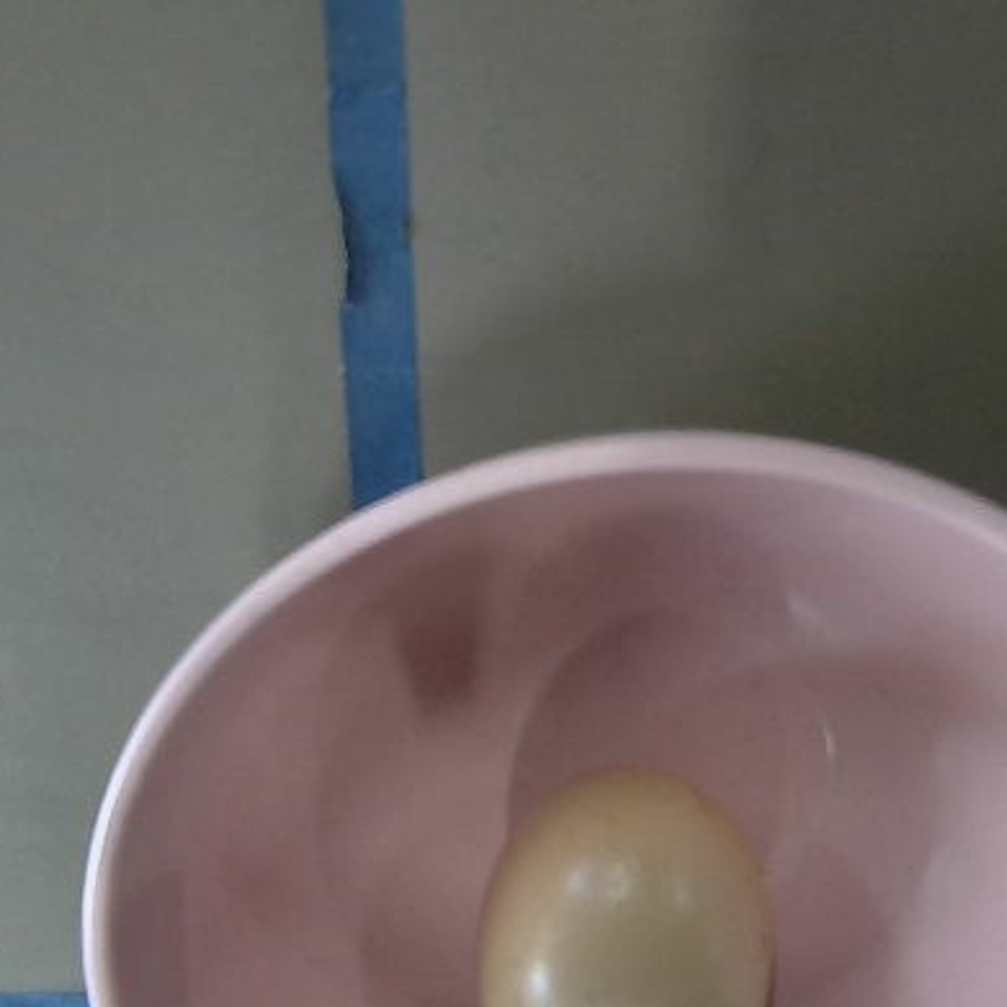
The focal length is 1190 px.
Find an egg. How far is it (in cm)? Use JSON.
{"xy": [627, 920], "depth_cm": 16.8}
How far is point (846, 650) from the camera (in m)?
0.171
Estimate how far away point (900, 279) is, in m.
0.163
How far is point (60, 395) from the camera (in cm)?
16.8
